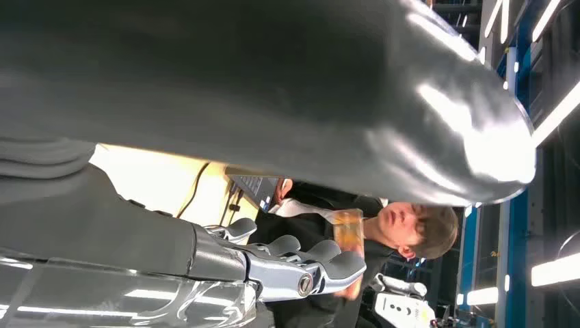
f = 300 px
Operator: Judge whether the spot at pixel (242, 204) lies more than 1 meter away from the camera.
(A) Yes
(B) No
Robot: (B)
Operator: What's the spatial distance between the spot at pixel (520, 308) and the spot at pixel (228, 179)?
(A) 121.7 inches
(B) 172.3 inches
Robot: (B)
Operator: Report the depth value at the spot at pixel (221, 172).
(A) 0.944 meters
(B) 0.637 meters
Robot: (B)
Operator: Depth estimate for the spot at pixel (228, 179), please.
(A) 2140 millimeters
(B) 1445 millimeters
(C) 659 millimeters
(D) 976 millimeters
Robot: (C)
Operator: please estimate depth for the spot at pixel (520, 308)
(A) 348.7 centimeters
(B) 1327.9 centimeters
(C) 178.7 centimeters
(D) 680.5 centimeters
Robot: (A)
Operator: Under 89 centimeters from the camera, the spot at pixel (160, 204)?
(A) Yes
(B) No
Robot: (A)
